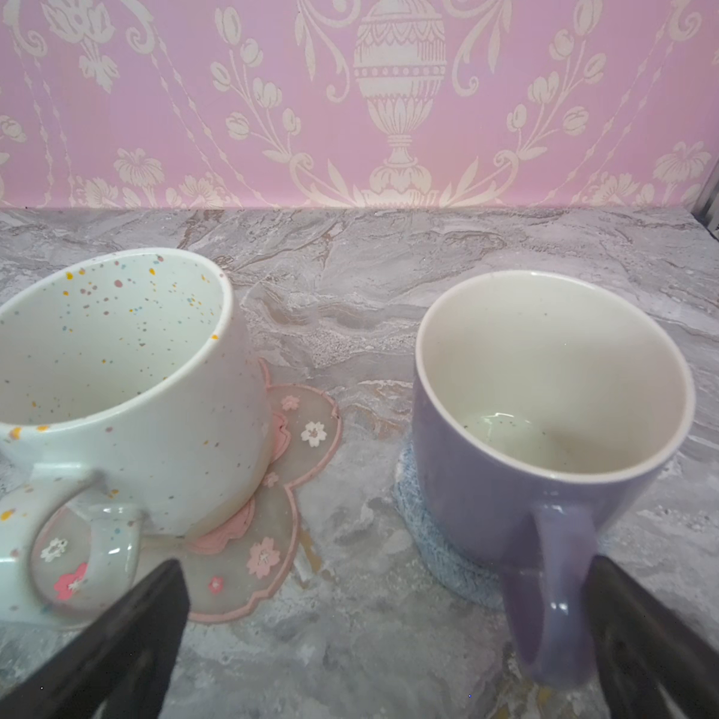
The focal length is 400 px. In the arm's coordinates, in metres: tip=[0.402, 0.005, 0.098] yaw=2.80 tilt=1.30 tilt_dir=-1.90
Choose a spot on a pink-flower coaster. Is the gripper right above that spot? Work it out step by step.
Pink-flower coaster: at (236, 562)
Going straight down, the gripper lands at: (388, 677)
Error right in the picture ≈ -0.067 m
Error up in the picture ≈ 0.038 m
Picture right, in the arm's axes = (cos(yaw), sin(yaw)) = (cos(2.80), sin(2.80)) = (-0.942, 0.335)
Picture up, in the arm's axes = (-sin(yaw), cos(yaw)) = (-0.335, -0.942)
Move = error right · picture right + error up · picture up = -0.067 · (-0.942, 0.335) + 0.038 · (-0.335, -0.942) = (0.050, -0.058) m
Target = tip + move = (0.402, 0.005) + (0.050, -0.058) = (0.452, -0.053) m
Distance to move = √(0.050² + (-0.058)²) = 0.077 m
Lined up (within 0.02 m)? 0.077 ≥ 0.02, so no
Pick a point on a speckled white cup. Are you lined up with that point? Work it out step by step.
Speckled white cup: at (109, 380)
Going straight down, the gripper lands at: (388, 677)
Error right in the picture ≈ -0.134 m
Error up in the picture ≈ 0.098 m
Picture right, in the arm's axes = (cos(yaw), sin(yaw)) = (cos(2.80), sin(2.80)) = (-0.942, 0.335)
Picture up, in the arm's axes = (-sin(yaw), cos(yaw)) = (-0.335, -0.942)
Move = error right · picture right + error up · picture up = -0.134 · (-0.942, 0.335) + 0.098 · (-0.335, -0.942) = (0.093, -0.137) m
Target = tip + move = (0.402, 0.005) + (0.093, -0.137) = (0.495, -0.132) m
Distance to move = √(0.093² + (-0.137)²) = 0.166 m
Lined up (within 0.02 m)? 0.166 ≥ 0.02, so no
